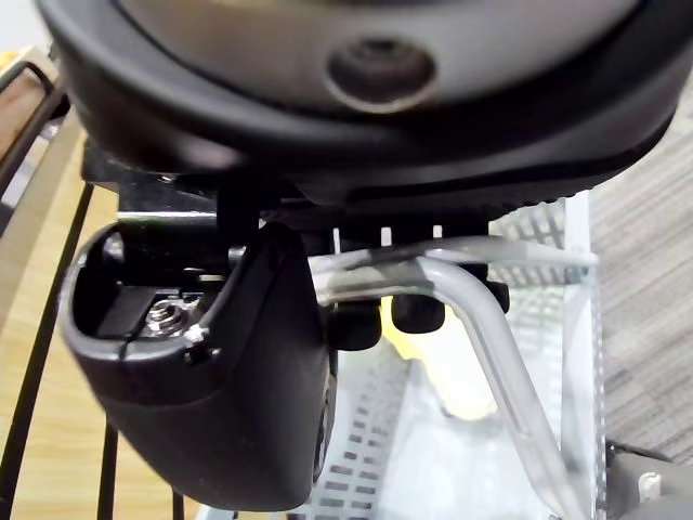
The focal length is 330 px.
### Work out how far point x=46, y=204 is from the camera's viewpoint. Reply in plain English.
Depth: 18.3 inches.

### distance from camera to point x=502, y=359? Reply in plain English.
Somewhere near 3.7 inches.

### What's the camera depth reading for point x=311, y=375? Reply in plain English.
I'd say 3.2 inches.

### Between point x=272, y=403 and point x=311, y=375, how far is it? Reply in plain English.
Straight line: 0.7 inches.

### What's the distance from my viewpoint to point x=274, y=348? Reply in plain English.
2.5 inches from the camera.

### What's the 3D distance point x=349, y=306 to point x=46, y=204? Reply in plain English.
I'd say 22.8 inches.

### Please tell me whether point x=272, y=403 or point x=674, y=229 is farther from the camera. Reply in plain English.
Looks like point x=674, y=229.

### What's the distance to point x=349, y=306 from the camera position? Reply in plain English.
It's roughly 4.0 inches from the lens.

